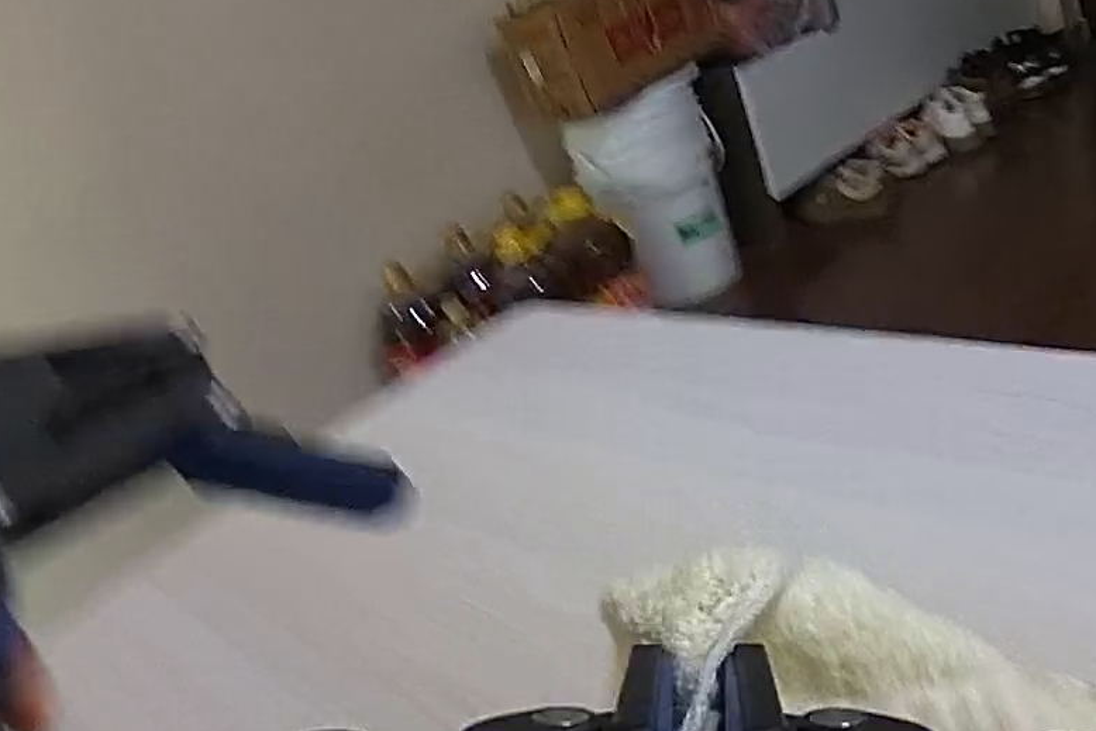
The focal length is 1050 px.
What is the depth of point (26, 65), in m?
1.416
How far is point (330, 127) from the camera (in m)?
1.860
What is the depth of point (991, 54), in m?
2.829
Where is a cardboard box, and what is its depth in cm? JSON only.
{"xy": [579, 55], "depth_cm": 192.2}
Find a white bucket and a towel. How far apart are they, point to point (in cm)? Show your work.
White bucket: pixel (650, 157), depth ≈ 205.7 cm
Towel: pixel (837, 633), depth ≈ 19.8 cm
Offset in the image plane ≈ 59.5 cm
Depth offset = 205.7 - 19.8 = 185.9 cm
Total distance = √(offset in the image plane² + depth offset²) = √(59.5² + 185.9²) = 195.2 cm
